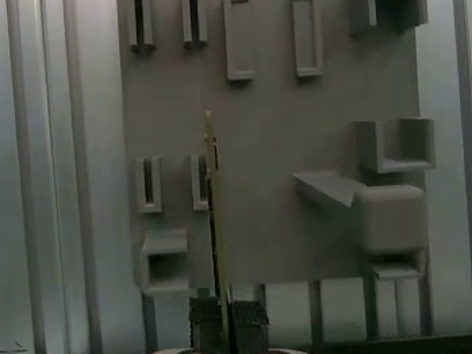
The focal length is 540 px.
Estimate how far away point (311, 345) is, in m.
0.377
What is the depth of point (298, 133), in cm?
37.4
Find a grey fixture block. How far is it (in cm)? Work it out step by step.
Location: (407, 137)
Endpoints: (355, 148), (432, 143)
Span in pixels = sqrt((432 - 355)**2 + (148 - 143)**2) = 77 px
Physical span ~ 4.9 cm
Depth = focal length * physical span / span in pixels = 540 * 4.9 / 77 = 34.4 cm
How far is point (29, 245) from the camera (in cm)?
37.9
